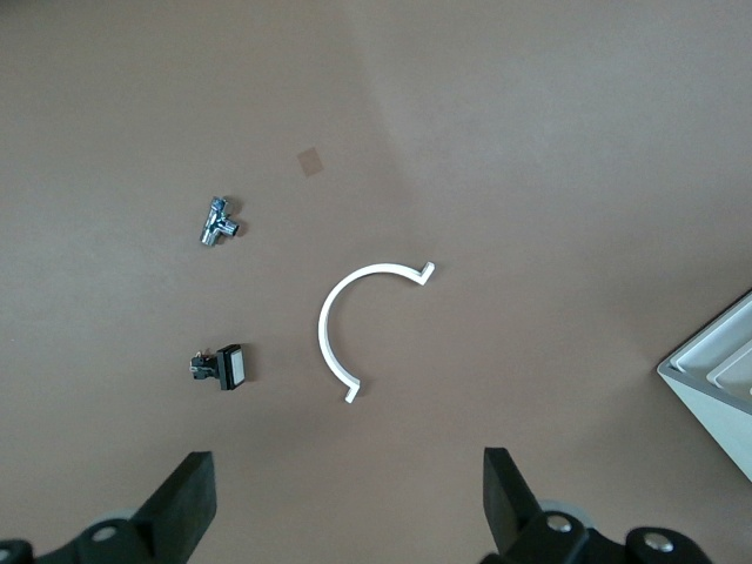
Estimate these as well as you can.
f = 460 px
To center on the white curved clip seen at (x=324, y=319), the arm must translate left.
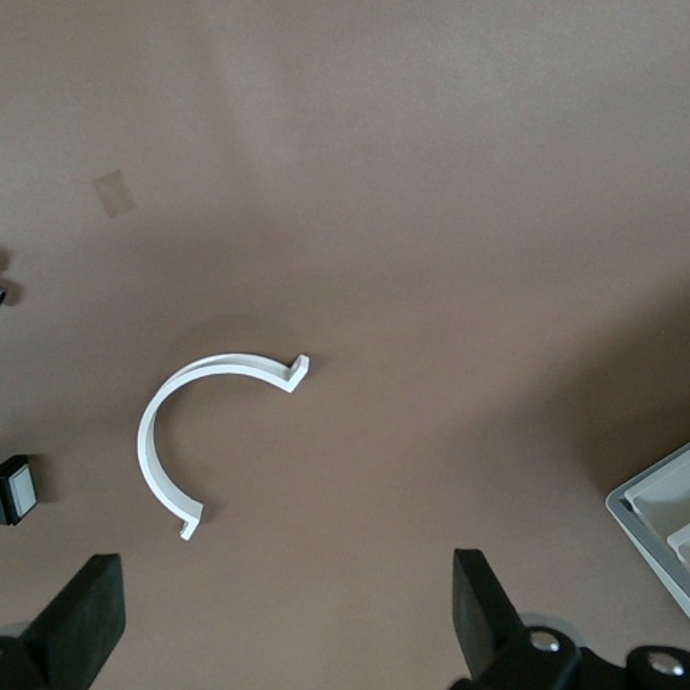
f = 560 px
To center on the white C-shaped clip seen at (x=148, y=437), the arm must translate left.
